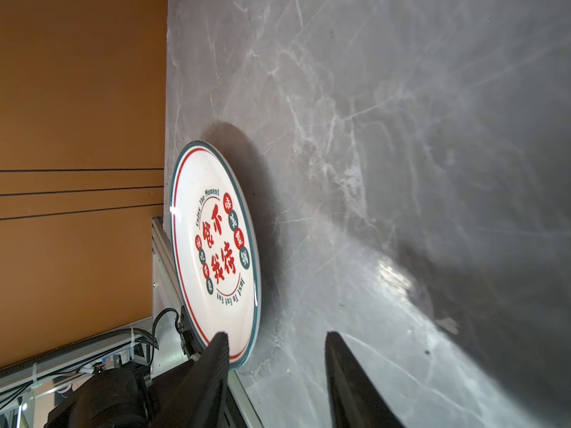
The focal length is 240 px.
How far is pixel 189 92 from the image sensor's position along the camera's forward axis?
0.272 meters

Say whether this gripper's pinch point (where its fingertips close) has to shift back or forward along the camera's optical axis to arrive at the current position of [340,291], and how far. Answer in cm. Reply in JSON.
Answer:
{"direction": "forward", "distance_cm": 4.2}

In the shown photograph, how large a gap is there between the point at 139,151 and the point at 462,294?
48.4 cm

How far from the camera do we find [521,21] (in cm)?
7.4

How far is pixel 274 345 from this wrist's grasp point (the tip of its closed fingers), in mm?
111

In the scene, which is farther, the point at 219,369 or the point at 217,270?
the point at 217,270

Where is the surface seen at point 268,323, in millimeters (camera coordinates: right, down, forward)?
(-14, 83, 197)

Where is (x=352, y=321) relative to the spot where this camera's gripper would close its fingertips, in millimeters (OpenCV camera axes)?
(41, 6, 38)

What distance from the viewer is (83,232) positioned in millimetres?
424

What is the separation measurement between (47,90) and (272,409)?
0.460 metres

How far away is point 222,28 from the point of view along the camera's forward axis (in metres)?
0.200

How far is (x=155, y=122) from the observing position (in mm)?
413

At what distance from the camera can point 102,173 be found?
0.402 m

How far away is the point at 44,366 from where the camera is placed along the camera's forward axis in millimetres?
468

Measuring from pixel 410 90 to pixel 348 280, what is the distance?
90 millimetres

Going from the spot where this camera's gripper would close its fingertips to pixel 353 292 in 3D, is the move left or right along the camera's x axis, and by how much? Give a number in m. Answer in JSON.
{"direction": "right", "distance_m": 0.041}

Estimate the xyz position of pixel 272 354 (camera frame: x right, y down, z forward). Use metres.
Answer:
(-0.011, 0.107, 0.198)

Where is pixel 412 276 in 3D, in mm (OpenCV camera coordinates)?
(54, 25, 107)

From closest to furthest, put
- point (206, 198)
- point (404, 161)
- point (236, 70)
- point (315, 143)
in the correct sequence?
point (404, 161) → point (315, 143) → point (236, 70) → point (206, 198)

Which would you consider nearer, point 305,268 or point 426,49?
point 426,49

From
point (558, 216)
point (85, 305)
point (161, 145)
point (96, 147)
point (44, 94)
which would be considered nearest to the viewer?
point (558, 216)

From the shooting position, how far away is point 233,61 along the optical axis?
0.636 ft

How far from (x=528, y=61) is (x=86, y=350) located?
2.422ft

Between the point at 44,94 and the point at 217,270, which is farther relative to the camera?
the point at 44,94

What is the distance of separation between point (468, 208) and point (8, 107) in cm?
49.8

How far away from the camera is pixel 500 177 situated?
8.2 centimetres

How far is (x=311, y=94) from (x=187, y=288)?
256 millimetres
